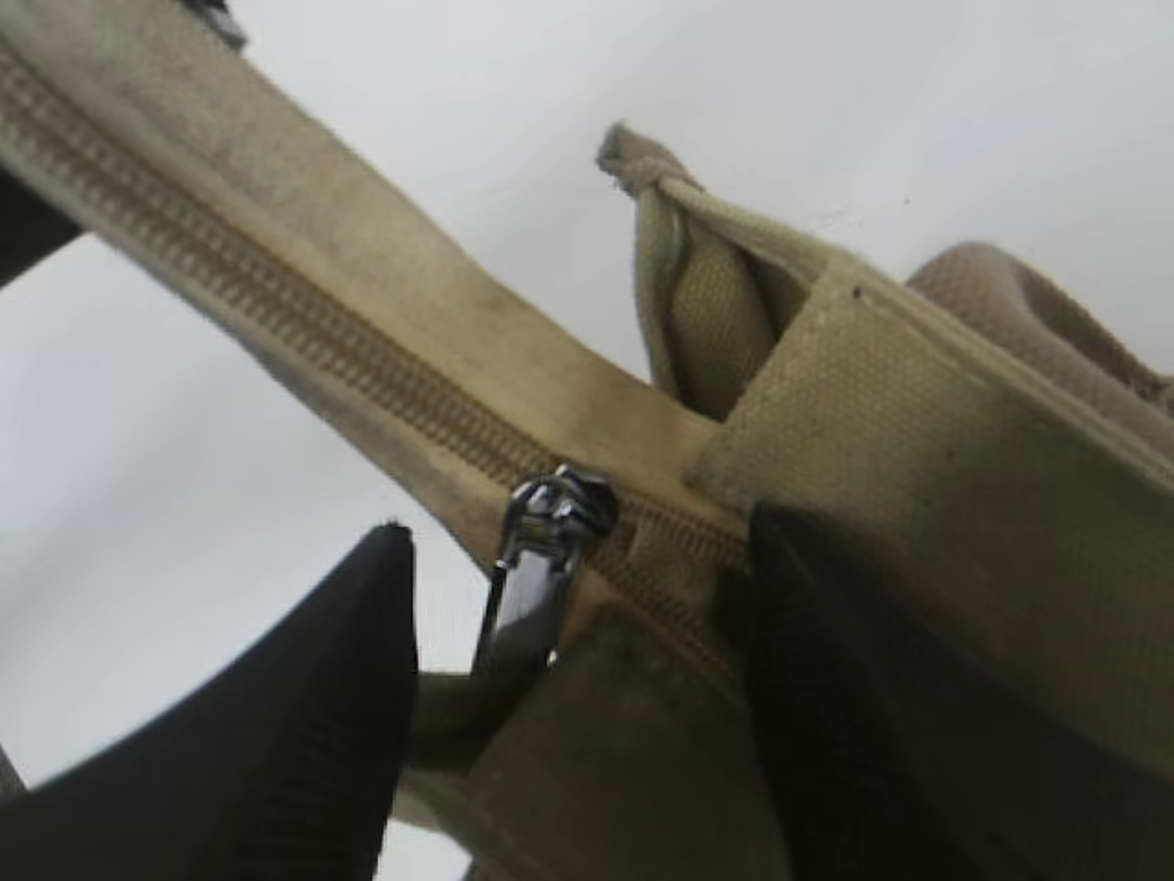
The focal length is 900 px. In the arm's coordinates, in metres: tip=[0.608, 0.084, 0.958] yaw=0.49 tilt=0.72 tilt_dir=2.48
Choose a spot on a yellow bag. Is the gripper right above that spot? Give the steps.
Yellow bag: pixel (954, 496)
Going straight down, the gripper lands at: (582, 596)
Offset right in the image ≈ 0.047 m
Offset up in the image ≈ 0.011 m
Image right, in the arm's axes = (cos(yaw), sin(yaw)) = (cos(0.49), sin(0.49)) = (0.882, 0.471)
Image up, in the arm's axes = (-sin(yaw), cos(yaw)) = (-0.471, 0.882)
Move = offset right * image right + offset up * image up = 0.047 * (0.882, 0.471) + 0.011 * (-0.471, 0.882) = (0.036, 0.032) m
New position = tip + move = (0.608, 0.084) + (0.036, 0.032) = (0.644, 0.116) m
Length of the move = sqrt(0.036^2 + 0.032^2) = 0.048 m
Lined up (within 0.02 m)? 0.048 >= 0.02, so no
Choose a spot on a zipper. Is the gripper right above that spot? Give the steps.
Zipper: pixel (274, 303)
Going straight down, the gripper lands at: (582, 596)
Offset right in the image ≈ -0.024 m
Offset up in the image ≈ 0.032 m
Image right, in the arm's axes = (cos(yaw), sin(yaw)) = (cos(0.49), sin(0.49)) = (0.882, 0.471)
Image up, in the arm's axes = (-sin(yaw), cos(yaw)) = (-0.471, 0.882)
Move = offset right * image right + offset up * image up = -0.024 * (0.882, 0.471) + 0.032 * (-0.471, 0.882) = (-0.036, 0.017) m
New position = tip + move = (0.608, 0.084) + (-0.036, 0.017) = (0.572, 0.101) m
Length of the move = sqrt((-0.036)^2 + 0.017^2) = 0.040 m
Lined up (within 0.02 m)? 0.040 >= 0.02, so no
